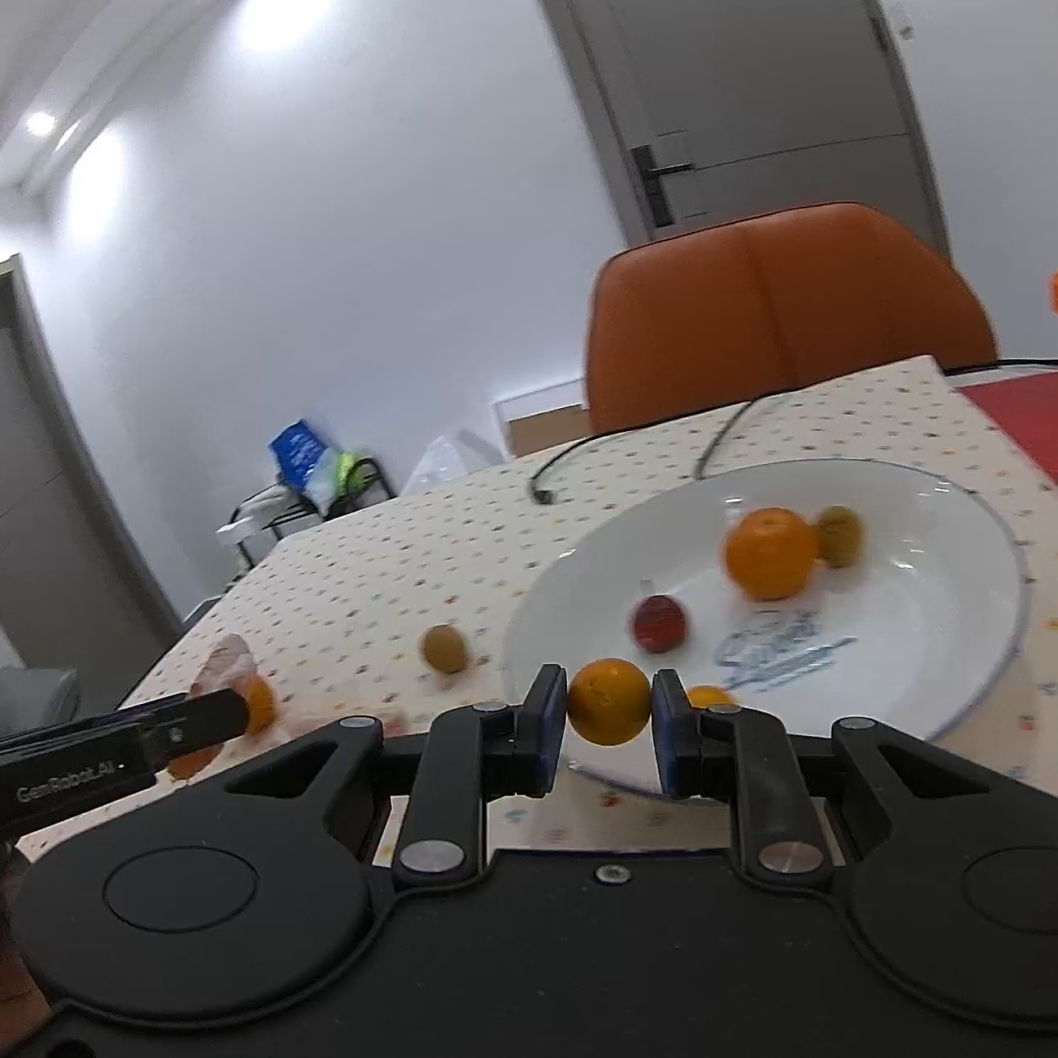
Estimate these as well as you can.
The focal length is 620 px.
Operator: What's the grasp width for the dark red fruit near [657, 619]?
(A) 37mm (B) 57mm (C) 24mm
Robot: C
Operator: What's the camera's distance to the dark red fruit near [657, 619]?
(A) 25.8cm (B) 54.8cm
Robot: A
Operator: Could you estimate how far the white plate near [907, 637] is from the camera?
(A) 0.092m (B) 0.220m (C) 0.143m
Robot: B
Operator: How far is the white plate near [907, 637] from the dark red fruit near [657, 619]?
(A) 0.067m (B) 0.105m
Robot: B
